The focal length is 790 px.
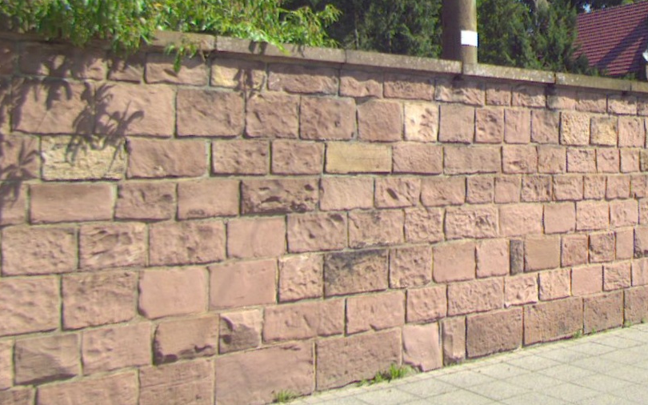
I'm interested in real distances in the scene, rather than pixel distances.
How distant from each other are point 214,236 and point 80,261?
663 millimetres

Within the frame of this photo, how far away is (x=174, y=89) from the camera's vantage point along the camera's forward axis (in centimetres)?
427

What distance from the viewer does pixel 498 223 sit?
5.45 m

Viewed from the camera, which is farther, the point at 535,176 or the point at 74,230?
the point at 535,176

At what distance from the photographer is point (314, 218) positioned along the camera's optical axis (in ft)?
15.3

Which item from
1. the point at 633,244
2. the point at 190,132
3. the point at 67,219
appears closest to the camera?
the point at 67,219

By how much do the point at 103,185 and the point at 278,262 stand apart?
1.01m

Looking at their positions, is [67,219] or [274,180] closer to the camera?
[67,219]

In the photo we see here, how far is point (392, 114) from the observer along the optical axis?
4.95 meters

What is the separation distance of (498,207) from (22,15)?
314 cm

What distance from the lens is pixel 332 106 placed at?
15.5ft

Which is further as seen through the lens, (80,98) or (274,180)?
(274,180)

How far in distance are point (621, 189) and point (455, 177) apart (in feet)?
5.75

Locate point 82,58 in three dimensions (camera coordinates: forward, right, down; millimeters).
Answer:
(4031, -1133, -669)

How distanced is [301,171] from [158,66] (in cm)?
96

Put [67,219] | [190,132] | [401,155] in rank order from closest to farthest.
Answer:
[67,219], [190,132], [401,155]

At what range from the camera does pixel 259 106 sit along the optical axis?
4489 mm

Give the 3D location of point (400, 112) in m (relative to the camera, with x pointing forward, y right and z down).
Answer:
(4.98, 0.48, -0.54)

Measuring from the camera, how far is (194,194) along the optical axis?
4.33 meters

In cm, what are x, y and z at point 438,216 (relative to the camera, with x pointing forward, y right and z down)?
(515, 75, 9)

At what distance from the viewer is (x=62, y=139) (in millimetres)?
4012

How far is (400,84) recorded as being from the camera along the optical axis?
16.4ft

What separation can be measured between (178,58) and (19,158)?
83cm
